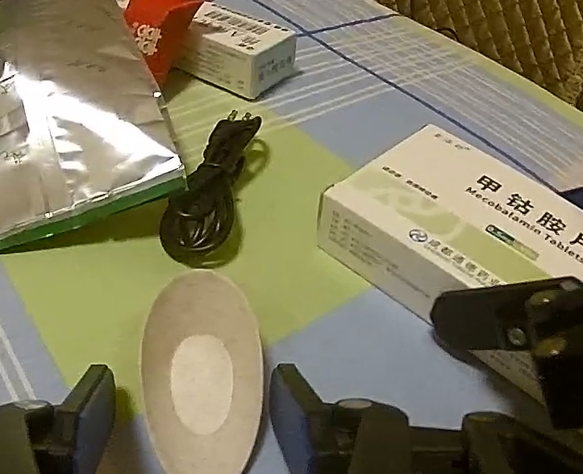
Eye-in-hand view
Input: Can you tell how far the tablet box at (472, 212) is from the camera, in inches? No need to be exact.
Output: ~8 in
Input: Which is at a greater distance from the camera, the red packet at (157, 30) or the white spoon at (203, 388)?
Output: the red packet
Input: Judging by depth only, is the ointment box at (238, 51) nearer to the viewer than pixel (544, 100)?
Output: yes
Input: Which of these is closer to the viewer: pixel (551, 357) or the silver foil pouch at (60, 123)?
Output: pixel (551, 357)
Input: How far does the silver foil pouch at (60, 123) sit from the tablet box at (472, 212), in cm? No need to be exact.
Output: ~15 cm
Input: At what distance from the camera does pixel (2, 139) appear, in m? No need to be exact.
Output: ~0.21 m
